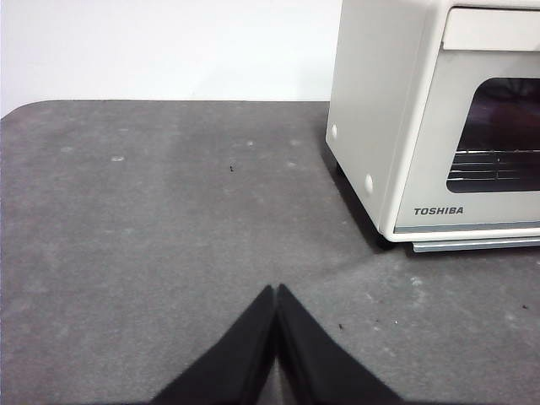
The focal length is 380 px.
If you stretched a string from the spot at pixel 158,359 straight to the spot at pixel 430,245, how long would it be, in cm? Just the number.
23.2

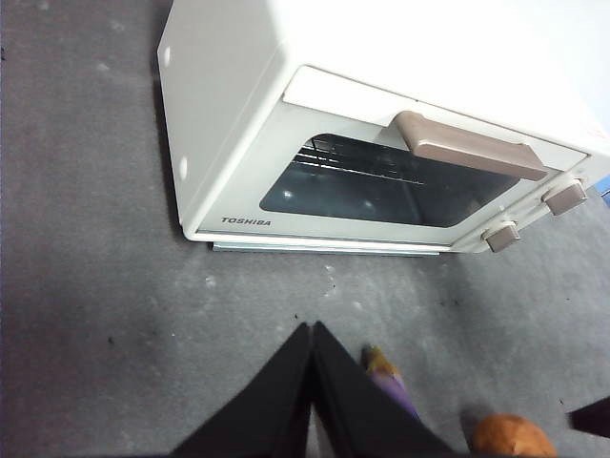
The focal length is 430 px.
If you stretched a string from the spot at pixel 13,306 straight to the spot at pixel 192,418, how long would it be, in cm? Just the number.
13.2

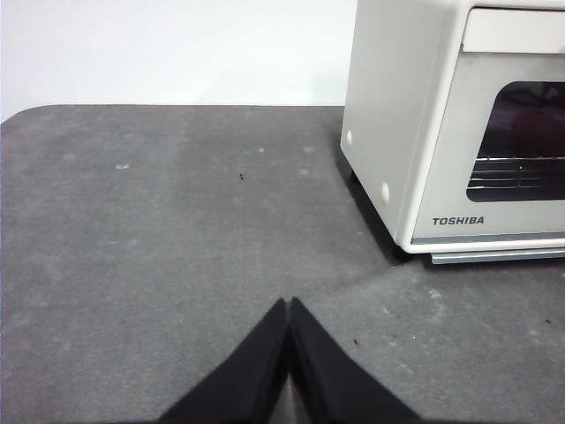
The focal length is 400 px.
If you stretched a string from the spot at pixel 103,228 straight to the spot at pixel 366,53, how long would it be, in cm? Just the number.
28.9

